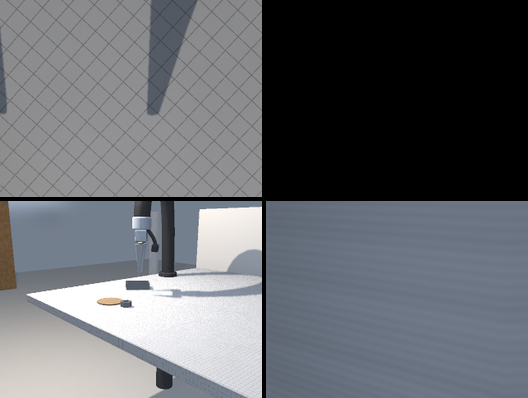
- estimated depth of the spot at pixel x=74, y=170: 6.0 inches
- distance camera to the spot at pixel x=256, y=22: 6.5 inches
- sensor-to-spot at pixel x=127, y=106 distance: 6.1 inches
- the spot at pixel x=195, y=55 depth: 6.3 inches
